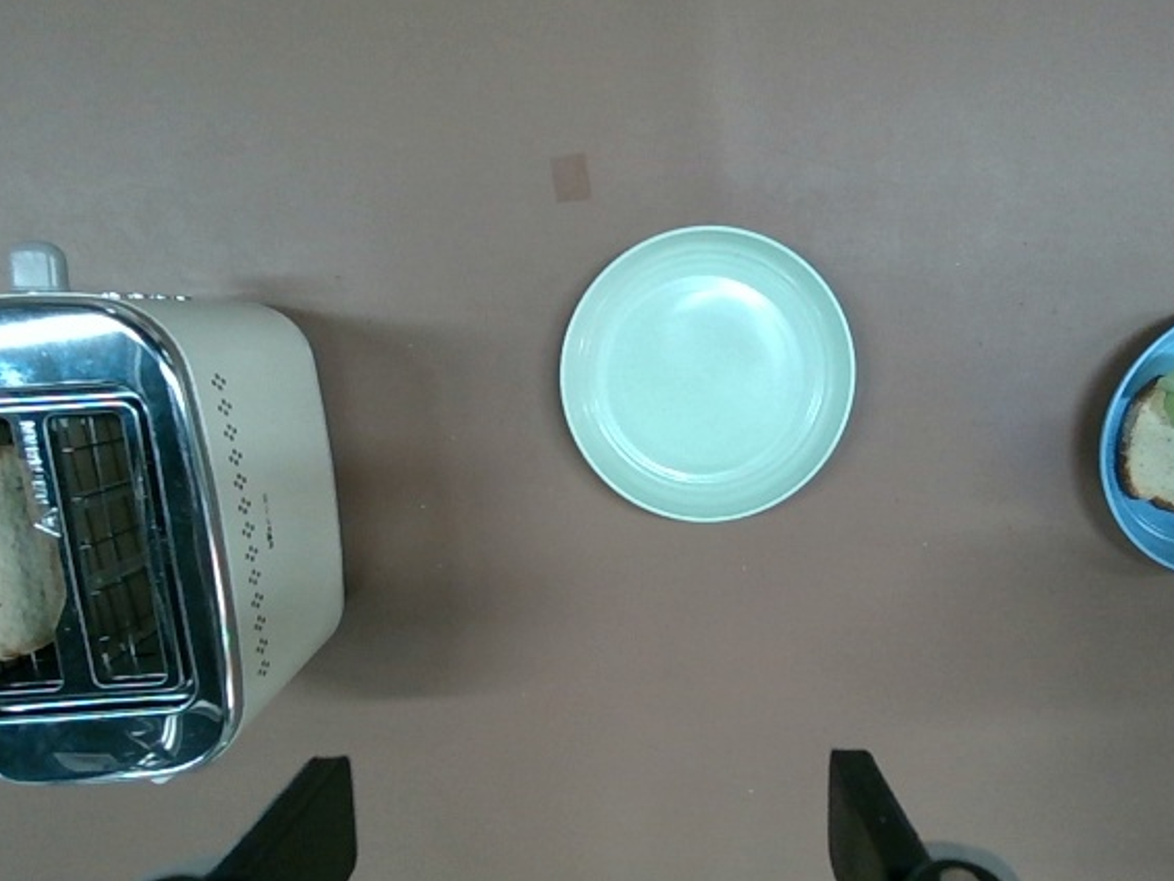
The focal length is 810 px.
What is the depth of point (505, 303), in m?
0.551
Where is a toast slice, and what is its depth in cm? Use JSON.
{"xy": [21, 577], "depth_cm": 38.8}
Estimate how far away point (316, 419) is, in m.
0.530
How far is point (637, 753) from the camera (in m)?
0.617
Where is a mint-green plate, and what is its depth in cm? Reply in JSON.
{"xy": [708, 349], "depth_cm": 55.5}
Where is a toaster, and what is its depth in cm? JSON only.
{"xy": [164, 421], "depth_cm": 37.9}
